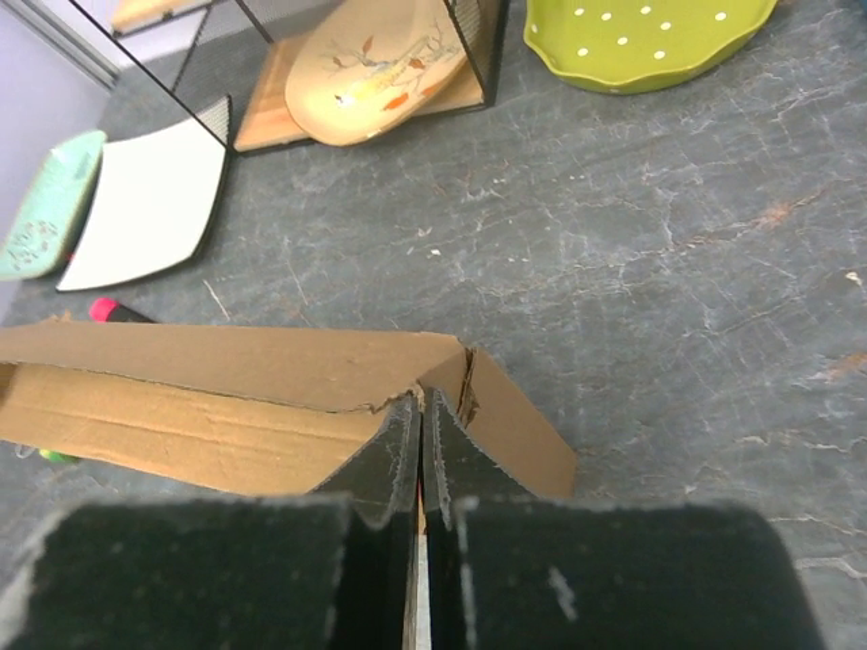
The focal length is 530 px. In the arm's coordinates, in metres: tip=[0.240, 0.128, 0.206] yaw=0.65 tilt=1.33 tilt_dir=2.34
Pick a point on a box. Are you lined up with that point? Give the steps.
Box: pixel (258, 412)
Where the gripper would land if it went straight down: (527, 464)
Offset right in the picture ≈ -0.080 m
Offset up in the picture ≈ 0.012 m
Picture right, in the arm's axes = (cos(yaw), sin(yaw)) = (cos(0.65), sin(0.65)) = (0.796, 0.605)
Picture up, in the arm's axes = (-sin(yaw), cos(yaw)) = (-0.605, 0.796)
Move = offset right * picture right + offset up * picture up = -0.080 * (0.796, 0.605) + 0.012 * (-0.605, 0.796) = (-0.071, -0.039) m
New position = tip + move = (0.240, 0.128) + (-0.071, -0.039) = (0.169, 0.089) m
Length of the move = sqrt((-0.071)^2 + (-0.039)^2) = 0.081 m
Lined up (within 0.02 m)? 0.081 >= 0.02, so no
